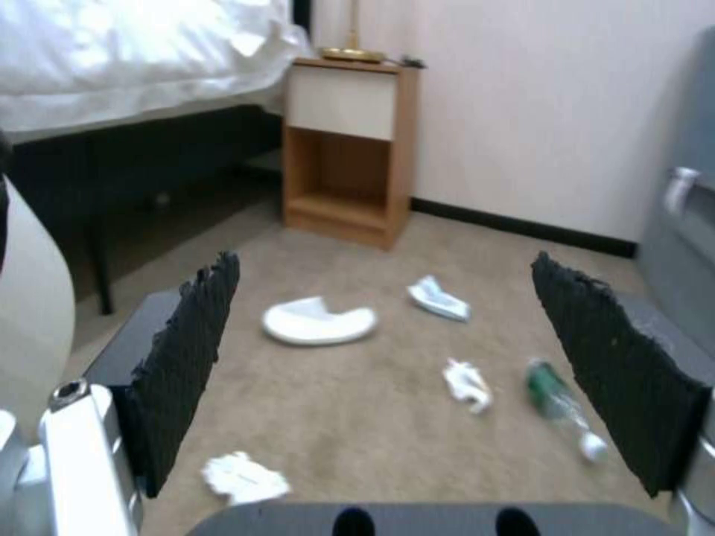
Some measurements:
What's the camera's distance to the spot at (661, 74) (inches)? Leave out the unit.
45.5
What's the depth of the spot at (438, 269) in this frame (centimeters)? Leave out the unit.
113.4
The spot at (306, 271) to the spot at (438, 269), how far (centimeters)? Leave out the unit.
40.8
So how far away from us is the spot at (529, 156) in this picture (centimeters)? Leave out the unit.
135.2
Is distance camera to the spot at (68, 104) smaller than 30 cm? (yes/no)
No
